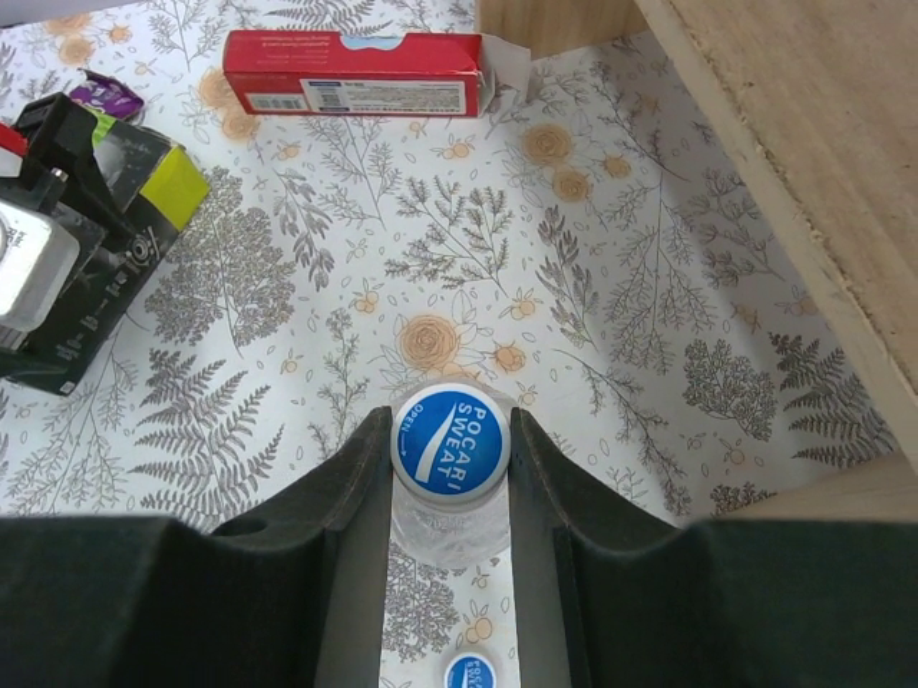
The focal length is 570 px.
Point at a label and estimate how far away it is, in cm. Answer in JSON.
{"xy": [326, 93], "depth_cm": 42.0}
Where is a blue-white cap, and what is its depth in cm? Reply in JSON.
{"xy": [451, 430], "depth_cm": 13.1}
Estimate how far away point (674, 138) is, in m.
0.431
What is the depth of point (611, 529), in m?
0.074
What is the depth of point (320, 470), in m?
0.100
